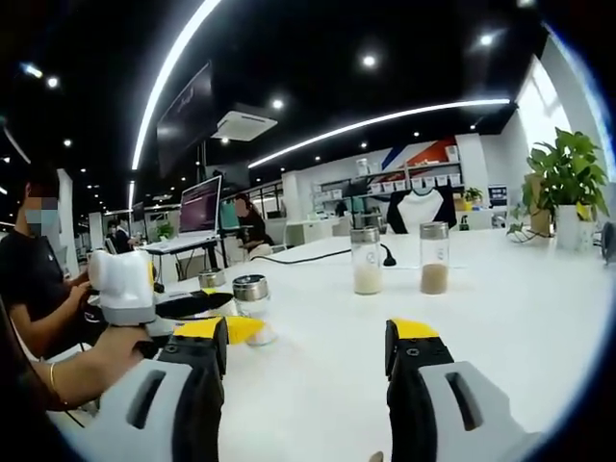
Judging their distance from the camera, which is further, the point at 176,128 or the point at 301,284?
the point at 176,128

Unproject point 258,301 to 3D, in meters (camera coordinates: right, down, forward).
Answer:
(-0.057, 0.085, 0.231)

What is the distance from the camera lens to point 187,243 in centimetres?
64.1

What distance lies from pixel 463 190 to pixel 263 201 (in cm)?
546.1

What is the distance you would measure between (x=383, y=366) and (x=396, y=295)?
188 mm

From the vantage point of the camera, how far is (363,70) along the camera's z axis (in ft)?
7.32

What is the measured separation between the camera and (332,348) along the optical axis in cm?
21.3

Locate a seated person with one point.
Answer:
(38, 279)

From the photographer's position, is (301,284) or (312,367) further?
(301,284)

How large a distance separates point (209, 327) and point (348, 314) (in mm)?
251

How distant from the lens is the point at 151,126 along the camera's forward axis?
2.41m

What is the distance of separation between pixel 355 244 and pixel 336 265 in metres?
0.26

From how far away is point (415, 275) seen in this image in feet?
1.32

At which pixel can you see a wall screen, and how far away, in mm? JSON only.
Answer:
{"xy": [188, 120], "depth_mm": 669}

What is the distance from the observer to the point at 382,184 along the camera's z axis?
4977mm

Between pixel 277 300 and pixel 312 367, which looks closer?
pixel 312 367

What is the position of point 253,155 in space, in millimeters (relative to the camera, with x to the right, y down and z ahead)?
(-1403, -2034, 5075)

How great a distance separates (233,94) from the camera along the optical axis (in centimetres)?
246.4

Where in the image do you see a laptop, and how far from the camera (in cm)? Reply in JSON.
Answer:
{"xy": [200, 207], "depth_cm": 80.6}

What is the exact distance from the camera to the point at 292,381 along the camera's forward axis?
0.533 feet
